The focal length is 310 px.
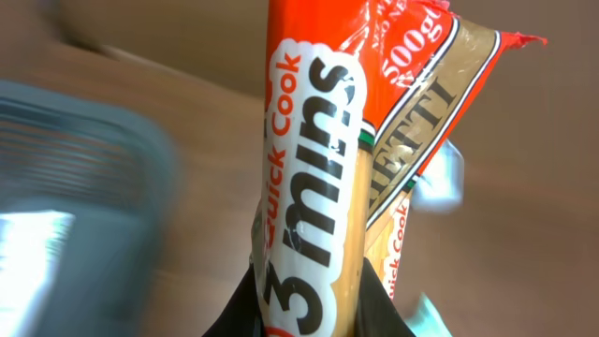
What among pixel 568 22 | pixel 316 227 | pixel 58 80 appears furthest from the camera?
pixel 58 80

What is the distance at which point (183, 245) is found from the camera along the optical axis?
1.673 ft

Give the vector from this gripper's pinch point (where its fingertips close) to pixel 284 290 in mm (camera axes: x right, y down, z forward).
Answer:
(-2, -9, -34)

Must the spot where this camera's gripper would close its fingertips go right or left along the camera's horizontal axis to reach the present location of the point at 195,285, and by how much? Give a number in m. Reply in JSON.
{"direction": "left", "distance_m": 0.170}

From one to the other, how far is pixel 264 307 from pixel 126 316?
0.486 metres

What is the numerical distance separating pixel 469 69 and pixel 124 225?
52.6 cm

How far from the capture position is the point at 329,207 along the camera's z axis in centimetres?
6.1

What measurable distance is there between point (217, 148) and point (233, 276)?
0.799 ft

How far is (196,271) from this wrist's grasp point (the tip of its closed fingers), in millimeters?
458

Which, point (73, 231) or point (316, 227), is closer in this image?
point (316, 227)

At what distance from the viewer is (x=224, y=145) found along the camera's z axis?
603mm

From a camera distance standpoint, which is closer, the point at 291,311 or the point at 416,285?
the point at 291,311

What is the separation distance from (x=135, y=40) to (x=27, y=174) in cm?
32.4

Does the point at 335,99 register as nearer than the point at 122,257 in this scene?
Yes

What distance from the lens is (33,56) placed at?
580 mm

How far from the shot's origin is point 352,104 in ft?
0.207

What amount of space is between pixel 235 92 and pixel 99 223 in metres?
0.361

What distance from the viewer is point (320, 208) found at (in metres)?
0.061

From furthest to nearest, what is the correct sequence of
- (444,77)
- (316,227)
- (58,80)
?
1. (58,80)
2. (444,77)
3. (316,227)

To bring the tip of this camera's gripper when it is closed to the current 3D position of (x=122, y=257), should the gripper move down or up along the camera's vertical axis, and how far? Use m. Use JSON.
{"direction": "down", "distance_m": 0.102}

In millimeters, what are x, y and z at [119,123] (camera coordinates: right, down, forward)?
(-341, -87, 568)

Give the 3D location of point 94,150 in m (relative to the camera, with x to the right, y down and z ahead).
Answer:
(-0.366, -0.034, 0.537)

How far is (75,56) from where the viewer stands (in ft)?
1.975

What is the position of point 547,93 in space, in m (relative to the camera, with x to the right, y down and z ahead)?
(0.440, -0.135, 0.534)

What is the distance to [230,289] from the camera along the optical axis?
50.0 cm

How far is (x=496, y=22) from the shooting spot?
440mm

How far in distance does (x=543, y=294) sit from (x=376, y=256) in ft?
2.566
